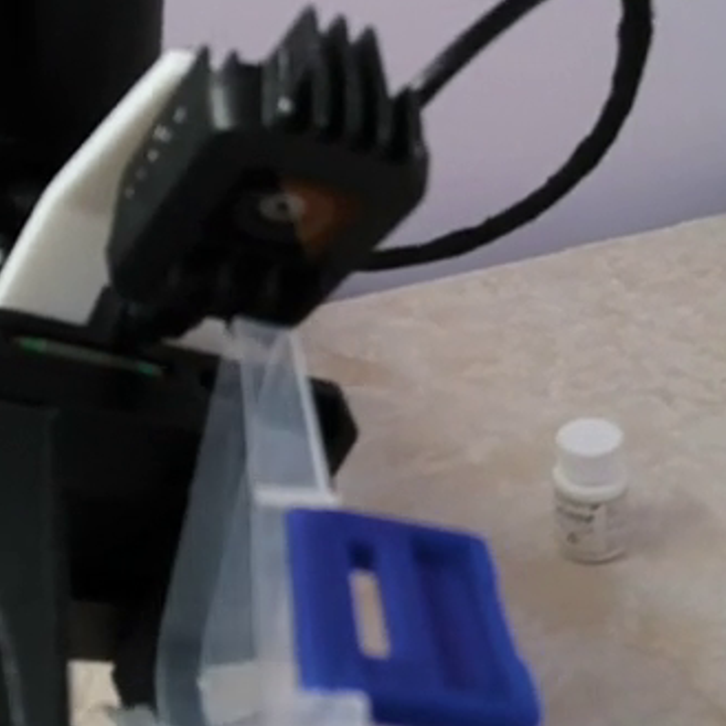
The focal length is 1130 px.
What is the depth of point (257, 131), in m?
0.150
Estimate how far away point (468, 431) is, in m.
0.600
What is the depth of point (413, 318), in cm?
72.0
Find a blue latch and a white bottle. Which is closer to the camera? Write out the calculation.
Blue latch: at (460, 638), depth ≈ 9.2 cm
White bottle: at (592, 477), depth ≈ 47.7 cm
Comparison: 9.2 < 47.7
Closer: blue latch
